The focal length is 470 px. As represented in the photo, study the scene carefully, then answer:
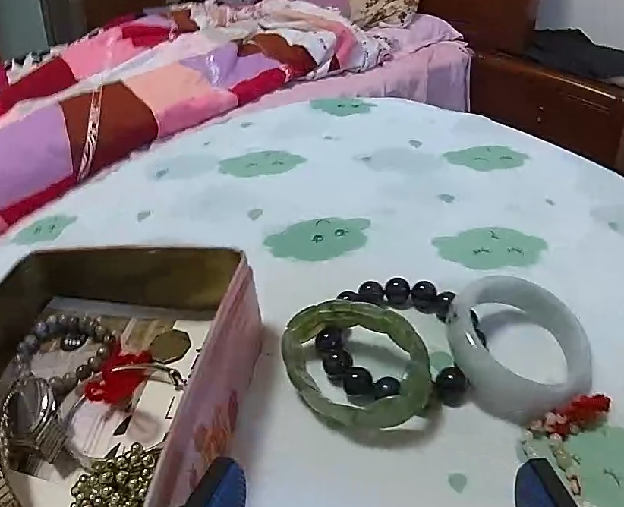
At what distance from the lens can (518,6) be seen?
1.28 m

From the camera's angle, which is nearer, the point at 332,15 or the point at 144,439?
the point at 144,439

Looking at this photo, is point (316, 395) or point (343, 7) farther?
point (343, 7)

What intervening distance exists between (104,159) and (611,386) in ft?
2.78

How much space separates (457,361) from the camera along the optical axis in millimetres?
183

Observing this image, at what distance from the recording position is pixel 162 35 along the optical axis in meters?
1.19

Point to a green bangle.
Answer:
(359, 370)

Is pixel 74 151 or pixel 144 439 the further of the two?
pixel 74 151

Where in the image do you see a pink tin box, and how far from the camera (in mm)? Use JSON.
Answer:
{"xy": [203, 420], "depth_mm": 154}

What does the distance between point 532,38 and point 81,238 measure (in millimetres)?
1542

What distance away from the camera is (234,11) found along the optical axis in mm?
1447

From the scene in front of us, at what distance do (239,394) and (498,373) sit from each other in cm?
10.8

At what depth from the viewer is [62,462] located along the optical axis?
0.563 feet

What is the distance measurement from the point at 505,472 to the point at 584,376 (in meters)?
0.06

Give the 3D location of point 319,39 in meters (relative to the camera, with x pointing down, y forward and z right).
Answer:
(-0.569, 1.143, 0.002)

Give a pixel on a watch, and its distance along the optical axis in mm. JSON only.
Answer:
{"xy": [29, 427], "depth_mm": 177}

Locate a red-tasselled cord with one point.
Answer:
(572,420)

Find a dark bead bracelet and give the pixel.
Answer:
[397,298]

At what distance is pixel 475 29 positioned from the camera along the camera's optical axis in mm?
1400

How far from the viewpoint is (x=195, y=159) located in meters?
0.40

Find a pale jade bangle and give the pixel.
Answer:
[522, 355]

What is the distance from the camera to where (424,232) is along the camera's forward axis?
28.7 centimetres

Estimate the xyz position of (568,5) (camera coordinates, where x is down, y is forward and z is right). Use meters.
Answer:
(-0.945, 1.327, 0.852)
